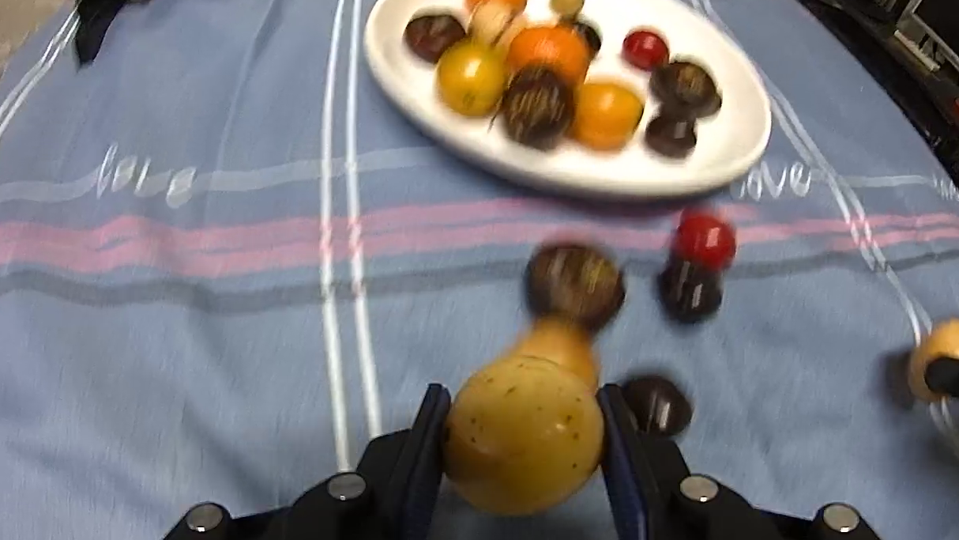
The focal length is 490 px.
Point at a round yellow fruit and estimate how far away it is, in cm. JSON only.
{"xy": [522, 424], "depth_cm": 9.5}
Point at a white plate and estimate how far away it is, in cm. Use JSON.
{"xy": [623, 3], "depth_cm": 34.2}
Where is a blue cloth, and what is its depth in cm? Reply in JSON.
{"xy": [189, 264], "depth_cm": 18.3}
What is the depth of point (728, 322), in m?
0.215
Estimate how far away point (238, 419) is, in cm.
15.5
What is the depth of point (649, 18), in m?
0.339
